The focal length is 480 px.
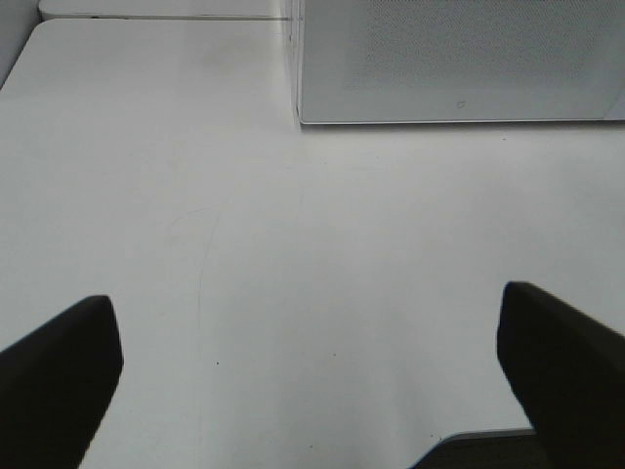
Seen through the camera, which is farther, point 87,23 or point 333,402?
point 87,23

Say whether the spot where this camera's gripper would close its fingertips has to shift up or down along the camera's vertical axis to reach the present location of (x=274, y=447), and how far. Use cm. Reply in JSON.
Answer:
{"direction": "down", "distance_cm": 12.8}

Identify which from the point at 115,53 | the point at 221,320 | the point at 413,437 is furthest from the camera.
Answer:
the point at 115,53

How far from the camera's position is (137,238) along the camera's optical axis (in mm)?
439

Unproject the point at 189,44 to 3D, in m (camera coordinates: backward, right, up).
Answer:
(-0.645, -0.161, 0.224)

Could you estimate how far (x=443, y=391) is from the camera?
360mm

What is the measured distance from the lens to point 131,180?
0.48 meters

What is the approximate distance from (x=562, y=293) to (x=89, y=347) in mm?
411

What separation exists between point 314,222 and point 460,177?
16.5cm

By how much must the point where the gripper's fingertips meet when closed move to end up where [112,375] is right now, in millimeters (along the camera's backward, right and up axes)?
(4, -48, -7)

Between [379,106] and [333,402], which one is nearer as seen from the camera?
[333,402]

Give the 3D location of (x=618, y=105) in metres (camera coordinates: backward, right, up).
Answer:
(-0.541, 0.342, 0.120)

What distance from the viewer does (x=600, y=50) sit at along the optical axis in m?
0.49

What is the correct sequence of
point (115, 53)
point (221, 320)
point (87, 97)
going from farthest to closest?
point (115, 53) > point (87, 97) > point (221, 320)

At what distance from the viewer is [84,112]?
0.55 meters

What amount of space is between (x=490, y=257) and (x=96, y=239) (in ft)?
1.17

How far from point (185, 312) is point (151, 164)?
0.18 m

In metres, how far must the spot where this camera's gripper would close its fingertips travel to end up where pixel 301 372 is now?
0.26

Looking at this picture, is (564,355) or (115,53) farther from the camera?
(115,53)

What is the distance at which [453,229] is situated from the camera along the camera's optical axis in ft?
1.50

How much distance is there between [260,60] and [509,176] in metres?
0.34

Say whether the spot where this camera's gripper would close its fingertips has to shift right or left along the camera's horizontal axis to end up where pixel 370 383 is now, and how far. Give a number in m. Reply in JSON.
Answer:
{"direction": "right", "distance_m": 0.045}

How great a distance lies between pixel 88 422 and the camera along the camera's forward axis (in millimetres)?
105

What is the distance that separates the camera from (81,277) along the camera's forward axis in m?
0.41

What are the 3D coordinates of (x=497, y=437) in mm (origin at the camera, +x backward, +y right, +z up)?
(-340, 131, -157)

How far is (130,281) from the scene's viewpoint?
1.346ft

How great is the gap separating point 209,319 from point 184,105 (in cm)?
28.2
